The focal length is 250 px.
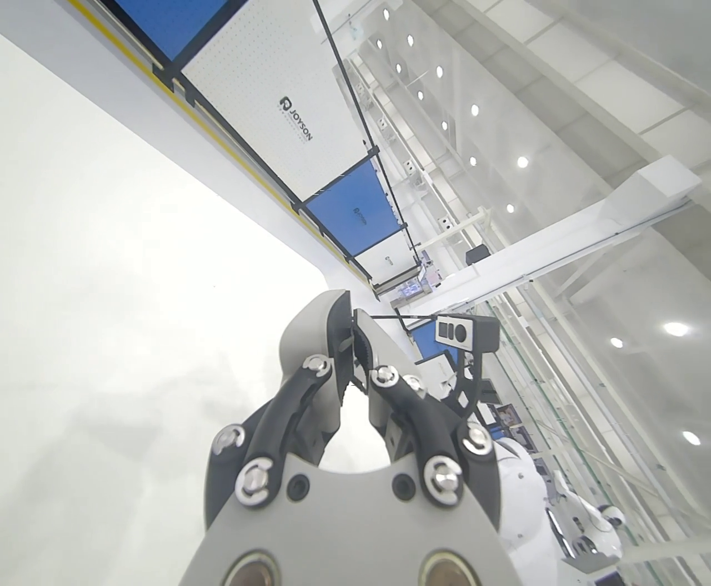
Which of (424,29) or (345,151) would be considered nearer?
(345,151)

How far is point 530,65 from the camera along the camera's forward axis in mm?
2906

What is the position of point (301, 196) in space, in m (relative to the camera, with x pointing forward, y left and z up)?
(1.929, 0.355, 0.779)

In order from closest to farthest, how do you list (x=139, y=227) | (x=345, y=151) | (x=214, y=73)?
(x=139, y=227) → (x=214, y=73) → (x=345, y=151)

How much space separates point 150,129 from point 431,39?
15.910 ft

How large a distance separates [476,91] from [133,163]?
4748mm

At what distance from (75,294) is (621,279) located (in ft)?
14.440

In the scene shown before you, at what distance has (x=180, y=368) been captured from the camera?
256mm

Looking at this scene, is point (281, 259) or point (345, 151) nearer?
point (281, 259)

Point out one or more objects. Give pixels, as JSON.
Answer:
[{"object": "zip tie", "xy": [399, 316]}]

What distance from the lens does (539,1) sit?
2809mm

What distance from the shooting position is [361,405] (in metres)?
0.587

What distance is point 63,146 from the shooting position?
24.0 cm

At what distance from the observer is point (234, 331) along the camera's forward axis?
0.344 metres

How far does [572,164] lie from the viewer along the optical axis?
9.188ft

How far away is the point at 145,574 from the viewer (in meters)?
0.171

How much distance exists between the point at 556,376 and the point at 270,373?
5240 mm

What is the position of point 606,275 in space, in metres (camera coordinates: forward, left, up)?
(3.072, -3.225, 0.258)
